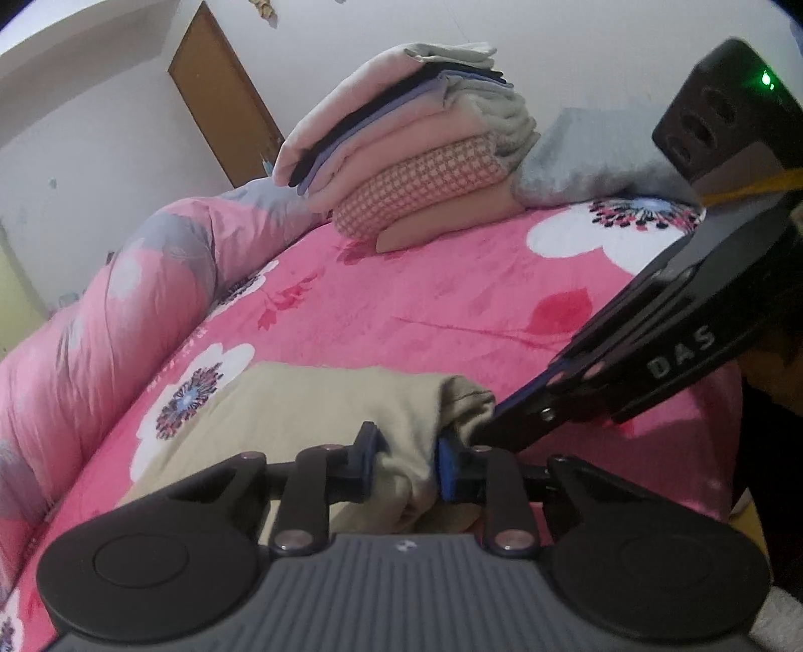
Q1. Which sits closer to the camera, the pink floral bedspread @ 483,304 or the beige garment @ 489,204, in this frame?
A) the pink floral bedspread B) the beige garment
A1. A

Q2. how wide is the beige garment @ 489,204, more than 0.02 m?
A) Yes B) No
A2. A

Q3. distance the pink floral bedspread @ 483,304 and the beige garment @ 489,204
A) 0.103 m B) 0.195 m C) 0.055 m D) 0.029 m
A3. B

